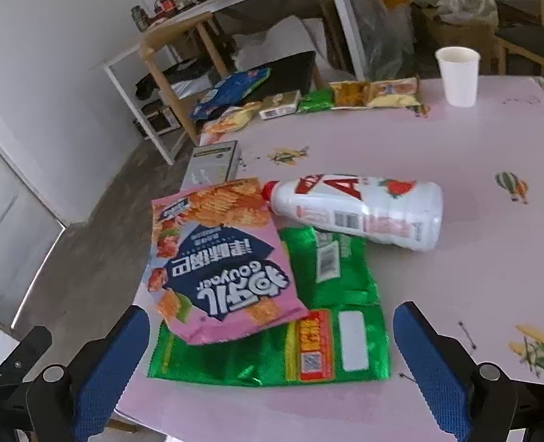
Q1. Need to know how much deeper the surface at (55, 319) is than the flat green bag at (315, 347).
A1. 973 millimetres

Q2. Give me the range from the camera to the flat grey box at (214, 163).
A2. 461 millimetres

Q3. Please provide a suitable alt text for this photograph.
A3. Two black gripper fingers extend over a pale table holding assorted household items.

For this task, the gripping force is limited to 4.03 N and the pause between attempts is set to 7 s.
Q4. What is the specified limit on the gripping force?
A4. 4.03 N.

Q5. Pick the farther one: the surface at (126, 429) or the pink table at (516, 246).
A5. the surface at (126, 429)

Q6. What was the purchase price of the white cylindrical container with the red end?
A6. The price of the container cannot be determined from the photograph.

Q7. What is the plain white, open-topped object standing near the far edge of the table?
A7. A white cup.

